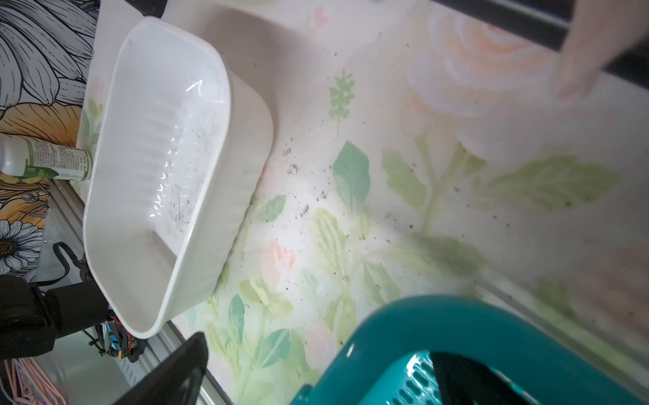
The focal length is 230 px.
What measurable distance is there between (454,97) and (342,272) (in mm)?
143

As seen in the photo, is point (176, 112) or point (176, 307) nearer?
point (176, 307)

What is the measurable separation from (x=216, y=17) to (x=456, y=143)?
271 millimetres

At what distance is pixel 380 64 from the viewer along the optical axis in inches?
6.72

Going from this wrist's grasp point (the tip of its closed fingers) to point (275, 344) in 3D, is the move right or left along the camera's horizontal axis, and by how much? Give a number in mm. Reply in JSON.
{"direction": "left", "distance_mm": 43}

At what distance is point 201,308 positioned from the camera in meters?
0.27

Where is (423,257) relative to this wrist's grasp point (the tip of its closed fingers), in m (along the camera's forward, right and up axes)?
(0.067, 0.074, 0.020)

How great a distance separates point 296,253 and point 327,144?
95 millimetres

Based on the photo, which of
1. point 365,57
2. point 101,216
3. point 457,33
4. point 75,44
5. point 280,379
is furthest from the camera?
point 75,44

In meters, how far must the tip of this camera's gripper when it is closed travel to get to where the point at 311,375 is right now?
0.14

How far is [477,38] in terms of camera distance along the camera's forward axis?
0.14m

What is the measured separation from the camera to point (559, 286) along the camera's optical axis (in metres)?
0.13

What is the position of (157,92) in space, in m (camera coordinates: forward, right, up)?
(0.249, -0.177, 0.122)

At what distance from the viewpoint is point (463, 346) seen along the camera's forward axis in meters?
0.09

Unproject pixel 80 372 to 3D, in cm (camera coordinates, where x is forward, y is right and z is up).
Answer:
(42.8, -45.1, -28.3)

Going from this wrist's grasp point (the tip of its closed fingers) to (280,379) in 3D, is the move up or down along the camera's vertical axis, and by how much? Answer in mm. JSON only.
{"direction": "down", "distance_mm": 103}

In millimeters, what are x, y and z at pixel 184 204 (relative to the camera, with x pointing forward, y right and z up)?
(278, -165, 9)

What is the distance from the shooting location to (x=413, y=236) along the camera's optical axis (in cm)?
16.5

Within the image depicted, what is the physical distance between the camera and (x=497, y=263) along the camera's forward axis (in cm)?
14.3

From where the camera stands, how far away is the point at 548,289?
0.13 m

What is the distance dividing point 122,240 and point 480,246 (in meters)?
0.38

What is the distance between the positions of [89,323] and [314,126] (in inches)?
15.43

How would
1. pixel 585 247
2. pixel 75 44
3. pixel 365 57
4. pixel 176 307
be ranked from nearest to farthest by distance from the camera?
pixel 585 247 < pixel 365 57 < pixel 176 307 < pixel 75 44

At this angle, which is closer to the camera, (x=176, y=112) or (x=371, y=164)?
(x=371, y=164)

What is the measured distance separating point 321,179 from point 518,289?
0.494ft

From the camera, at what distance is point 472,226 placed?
14.8 cm

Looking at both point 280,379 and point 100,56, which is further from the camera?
point 100,56
